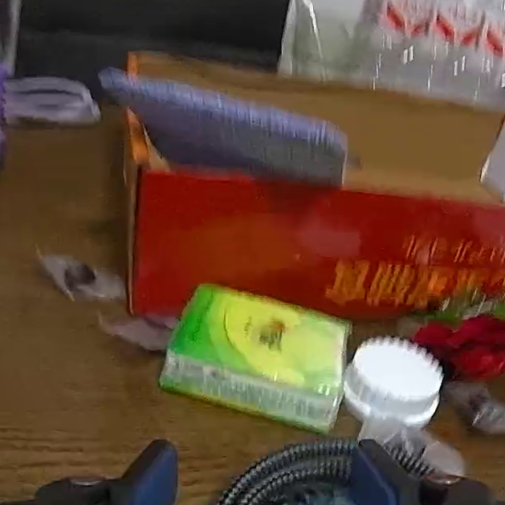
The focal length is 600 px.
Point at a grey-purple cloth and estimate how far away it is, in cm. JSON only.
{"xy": [229, 130], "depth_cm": 22.0}
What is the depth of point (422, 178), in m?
0.490
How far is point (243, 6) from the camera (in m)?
0.512
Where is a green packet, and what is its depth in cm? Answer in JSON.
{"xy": [261, 355], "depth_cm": 21.9}
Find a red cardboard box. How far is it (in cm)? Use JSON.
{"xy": [349, 242], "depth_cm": 25.1}
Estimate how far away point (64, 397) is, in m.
0.212
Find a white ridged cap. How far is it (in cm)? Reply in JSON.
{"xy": [393, 379], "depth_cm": 22.9}
